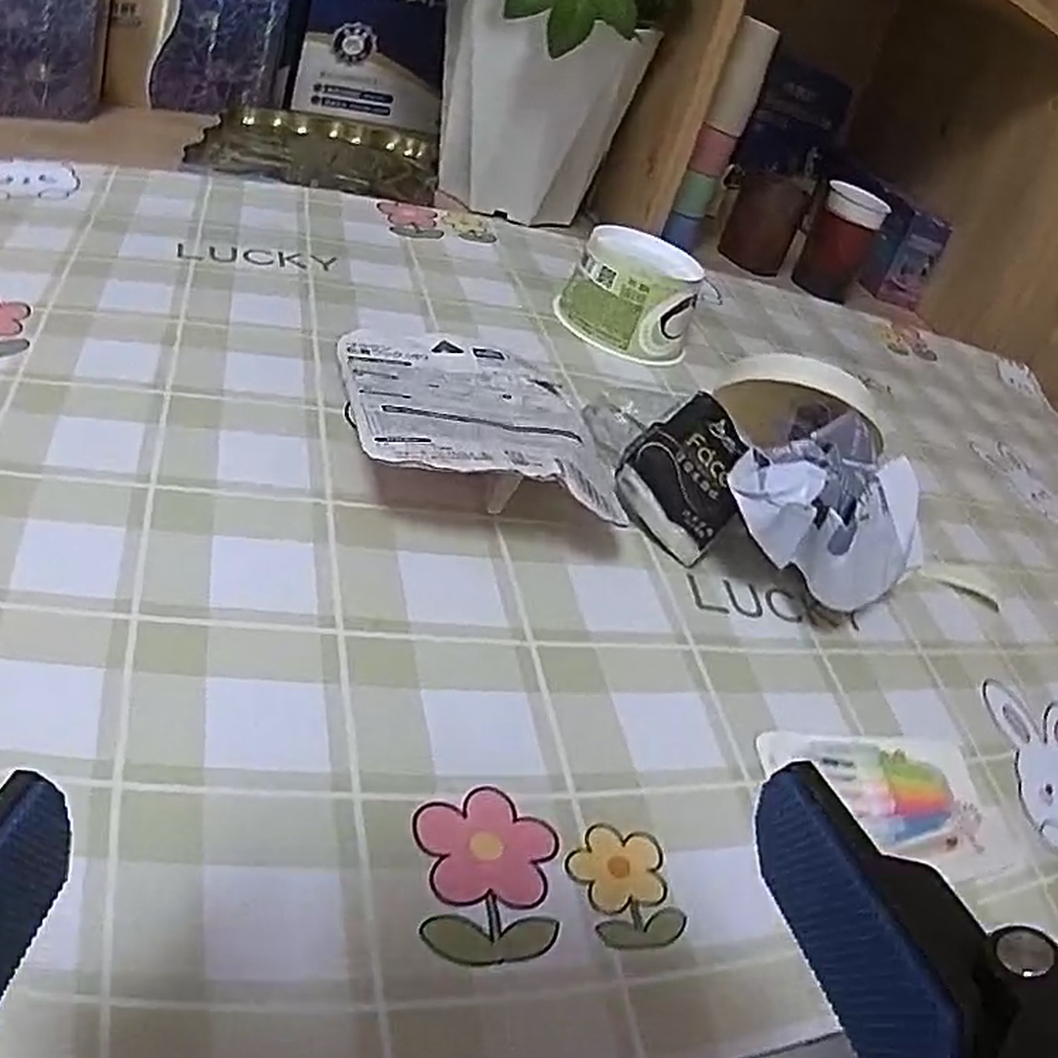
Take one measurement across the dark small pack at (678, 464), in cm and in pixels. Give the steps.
Real size: about 5.2 cm
Edge pixels: (644, 430), (733, 518)
Apparent size = sqrt((733 - 644)^2 + (518 - 430)^2) = 125 px
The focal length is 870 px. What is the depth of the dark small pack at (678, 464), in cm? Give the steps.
Depth = focal length * real size / apparent size = 870 * 5.2 / 125 = 36.2 cm
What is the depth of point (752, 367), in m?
0.37
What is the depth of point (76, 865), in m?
0.20
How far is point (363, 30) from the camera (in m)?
0.76
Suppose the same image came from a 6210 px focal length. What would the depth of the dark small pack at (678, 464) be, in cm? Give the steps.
Depth = focal length * real size / apparent size = 6210 * 5.2 / 125 = 258.3 cm
